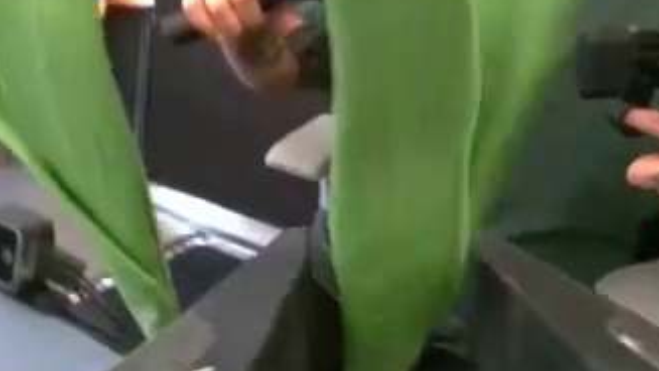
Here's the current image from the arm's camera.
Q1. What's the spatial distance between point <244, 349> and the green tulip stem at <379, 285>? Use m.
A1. 0.028 m

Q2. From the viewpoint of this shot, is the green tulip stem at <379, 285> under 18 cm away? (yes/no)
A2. yes

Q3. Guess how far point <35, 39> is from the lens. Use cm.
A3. 8.8 cm

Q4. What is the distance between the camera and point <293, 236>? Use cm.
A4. 10.2 cm

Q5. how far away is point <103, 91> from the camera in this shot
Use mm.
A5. 95 mm

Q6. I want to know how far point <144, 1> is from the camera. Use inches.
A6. 98.0 in

